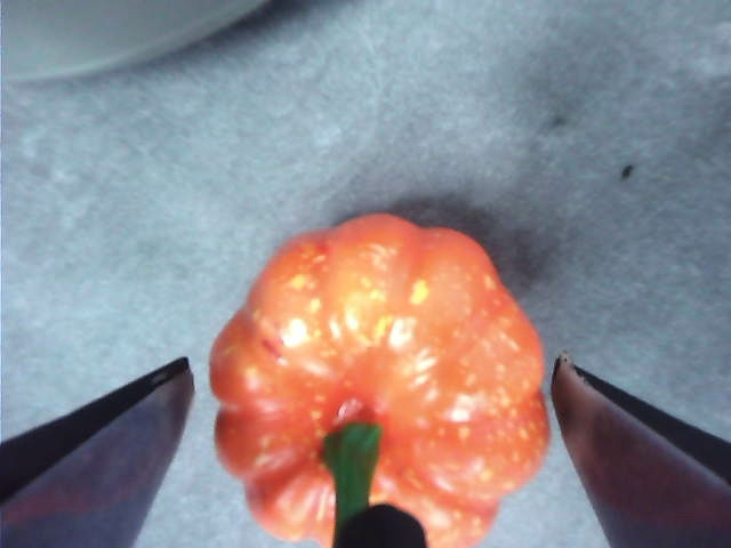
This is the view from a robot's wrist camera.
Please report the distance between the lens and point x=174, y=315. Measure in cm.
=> 16.3 cm.
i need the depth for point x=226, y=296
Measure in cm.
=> 16.1 cm.
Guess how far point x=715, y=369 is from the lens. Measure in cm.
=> 15.4 cm.
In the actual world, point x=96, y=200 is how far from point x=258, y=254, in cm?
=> 5.3 cm.
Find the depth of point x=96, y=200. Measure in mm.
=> 160 mm.
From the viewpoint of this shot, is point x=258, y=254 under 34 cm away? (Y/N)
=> Y.
